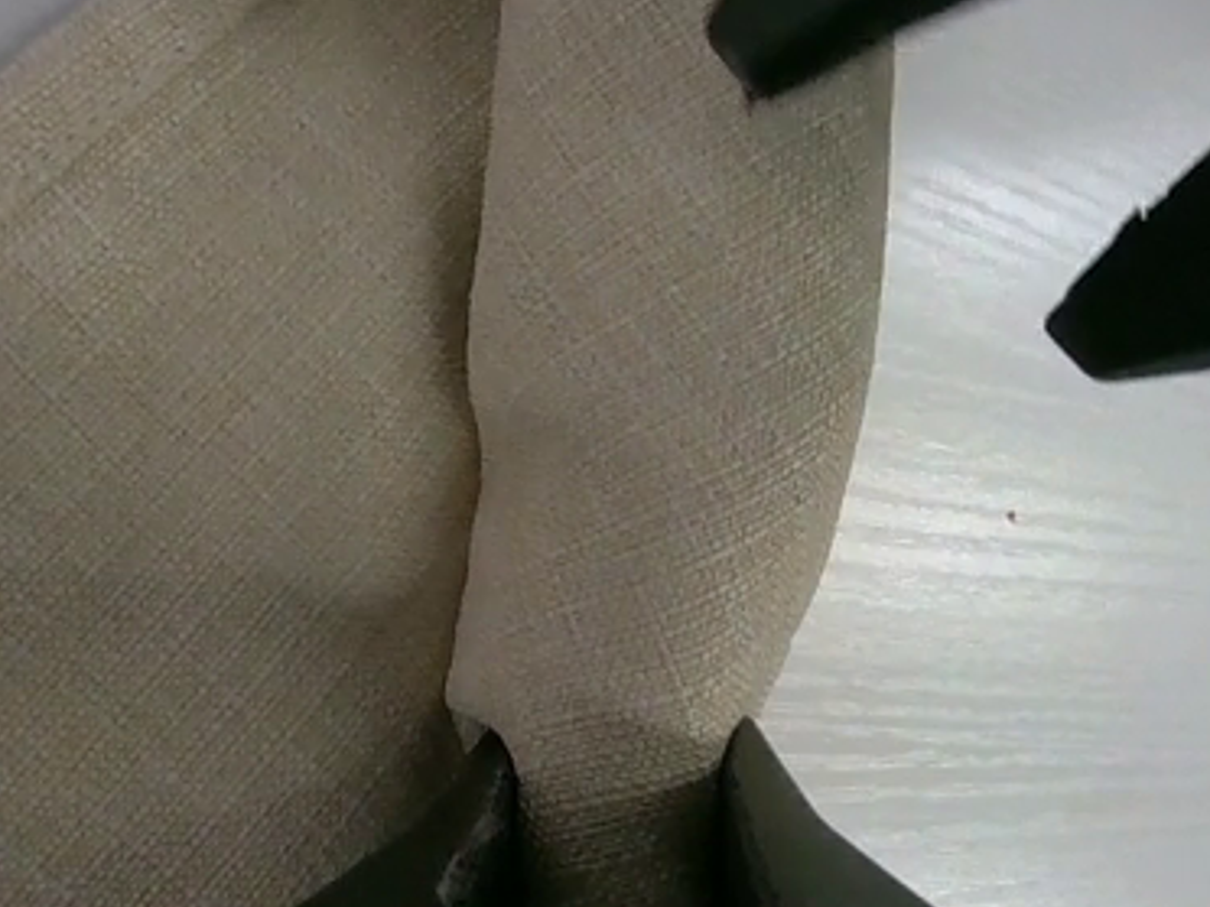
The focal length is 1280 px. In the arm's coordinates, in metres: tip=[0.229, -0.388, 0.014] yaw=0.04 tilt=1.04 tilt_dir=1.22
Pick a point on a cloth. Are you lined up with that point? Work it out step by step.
Cloth: pixel (343, 359)
Going straight down, the gripper lands at: (567, 745)
Gap right in the picture ≈ -0.029 m
Gap up in the picture ≈ 0.045 m
Picture right, in the arm's axes = (cos(yaw), sin(yaw)) = (cos(0.04), sin(0.04)) = (0.999, 0.040)
Picture up, in the arm's axes = (-sin(yaw), cos(yaw)) = (-0.040, 0.999)
Move = gap right * picture right + gap up * picture up = -0.029 * (0.999, 0.040) + 0.045 * (-0.040, 0.999) = (-0.031, 0.044) m
New position = tip + move = (0.229, -0.388) + (-0.031, 0.044) = (0.198, -0.344) m
Length of the move = sqrt((-0.031)^2 + 0.044^2) = 0.054 m
Lined up (within 0.02 m)? 0.054 >= 0.02, so no
